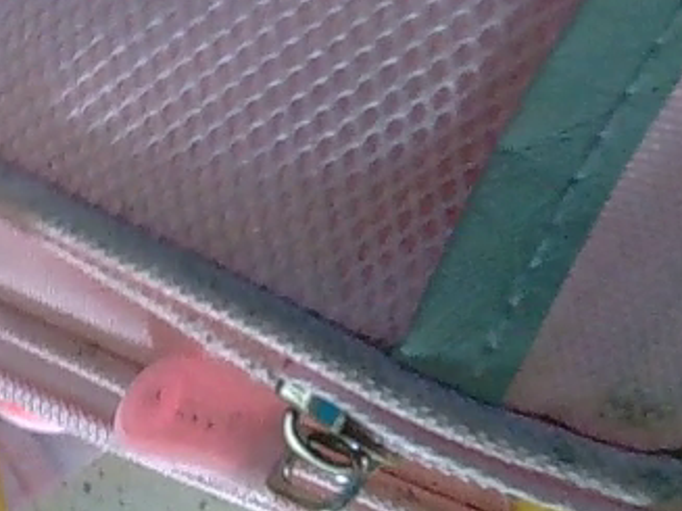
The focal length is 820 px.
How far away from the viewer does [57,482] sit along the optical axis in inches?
9.22

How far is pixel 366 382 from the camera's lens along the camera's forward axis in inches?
3.15

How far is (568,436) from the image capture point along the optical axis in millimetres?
79

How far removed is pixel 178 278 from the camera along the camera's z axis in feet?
0.271

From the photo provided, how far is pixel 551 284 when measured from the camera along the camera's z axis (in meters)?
0.077

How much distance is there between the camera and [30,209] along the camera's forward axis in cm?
8.3

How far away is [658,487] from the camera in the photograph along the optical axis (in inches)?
3.06

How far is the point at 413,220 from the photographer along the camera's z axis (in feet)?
0.260
